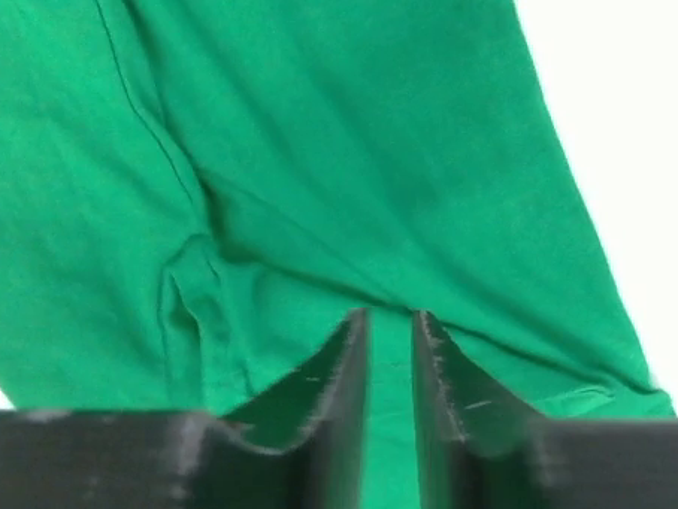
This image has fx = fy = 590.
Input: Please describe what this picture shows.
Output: A creased piece of green fabric, apparently a garment, lies on a white surface, with the dark jaws of a gripper visible at the bottom of the view.
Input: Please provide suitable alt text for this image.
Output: Dark gripper jaws above wrinkled green cloth on a white surface.
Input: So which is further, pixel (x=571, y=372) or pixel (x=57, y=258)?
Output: pixel (x=571, y=372)
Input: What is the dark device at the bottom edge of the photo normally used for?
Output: Grasping and holding objects
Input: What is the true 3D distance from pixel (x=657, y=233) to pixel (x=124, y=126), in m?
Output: 0.199 m
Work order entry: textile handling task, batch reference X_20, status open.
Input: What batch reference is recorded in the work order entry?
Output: X_20
